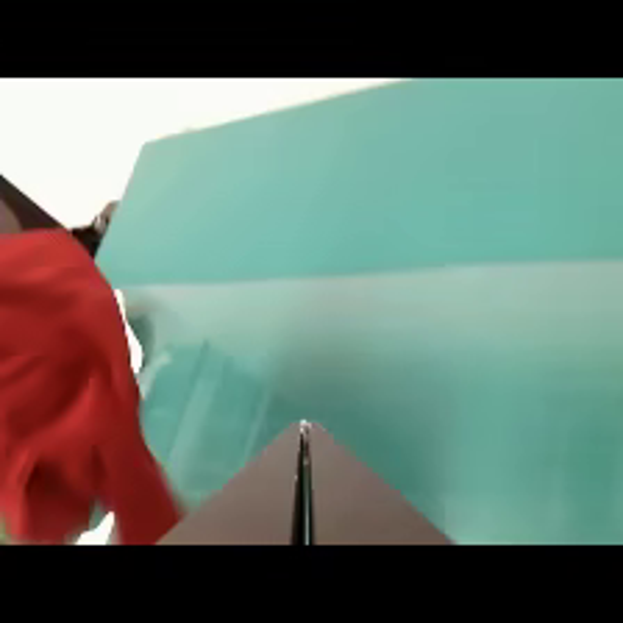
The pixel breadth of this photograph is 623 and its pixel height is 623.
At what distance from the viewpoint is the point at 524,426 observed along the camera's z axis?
0.604m

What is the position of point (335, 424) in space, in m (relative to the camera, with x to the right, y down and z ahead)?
(0.073, 0.088, 0.717)

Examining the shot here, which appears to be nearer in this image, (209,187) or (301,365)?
(301,365)

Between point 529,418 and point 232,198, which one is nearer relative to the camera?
point 529,418

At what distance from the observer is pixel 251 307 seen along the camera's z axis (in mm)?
880

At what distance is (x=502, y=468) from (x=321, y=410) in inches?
8.44

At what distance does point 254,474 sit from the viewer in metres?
0.131

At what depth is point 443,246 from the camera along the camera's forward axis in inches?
29.83

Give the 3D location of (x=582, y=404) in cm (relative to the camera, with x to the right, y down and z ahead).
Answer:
(28.6, 5.3, 58.6)

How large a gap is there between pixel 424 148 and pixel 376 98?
6.03 inches

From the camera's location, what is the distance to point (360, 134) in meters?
0.934

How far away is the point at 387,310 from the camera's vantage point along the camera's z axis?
2.480 ft

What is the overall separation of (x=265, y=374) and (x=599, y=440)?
0.386m

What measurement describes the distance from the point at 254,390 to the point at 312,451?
0.661m

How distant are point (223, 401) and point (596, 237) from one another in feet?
1.530

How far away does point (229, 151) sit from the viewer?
109.5cm

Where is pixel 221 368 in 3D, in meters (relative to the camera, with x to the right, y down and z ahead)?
(-0.066, 0.030, 0.855)

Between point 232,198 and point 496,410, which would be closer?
point 496,410

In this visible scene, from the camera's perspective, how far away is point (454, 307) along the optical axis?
0.709 meters

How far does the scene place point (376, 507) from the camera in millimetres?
114

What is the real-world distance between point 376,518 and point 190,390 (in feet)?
2.514
